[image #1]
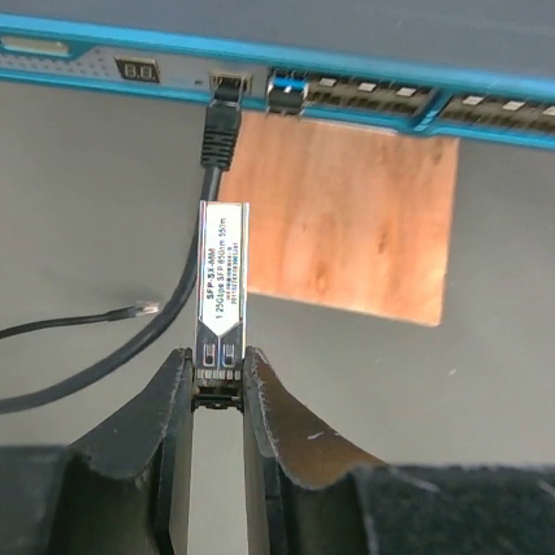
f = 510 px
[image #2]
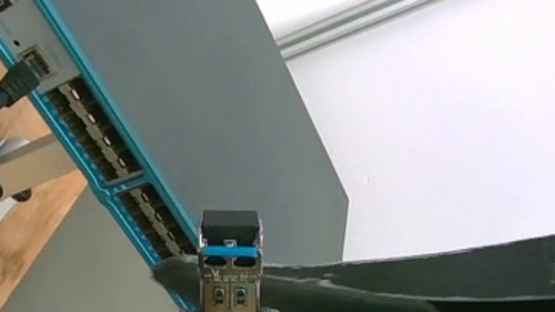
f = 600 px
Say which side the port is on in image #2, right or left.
left
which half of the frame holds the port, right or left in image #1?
left
